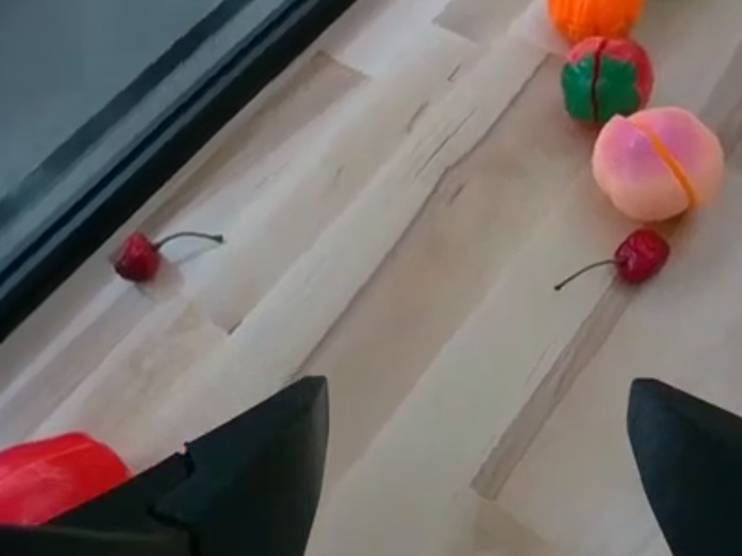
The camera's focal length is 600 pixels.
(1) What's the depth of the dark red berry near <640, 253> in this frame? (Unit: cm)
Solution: 26.7 cm
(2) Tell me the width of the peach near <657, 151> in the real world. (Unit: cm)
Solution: 5.5 cm
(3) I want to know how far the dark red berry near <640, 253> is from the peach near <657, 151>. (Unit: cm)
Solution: 4.4 cm
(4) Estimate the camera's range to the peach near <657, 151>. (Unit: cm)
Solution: 25.6 cm
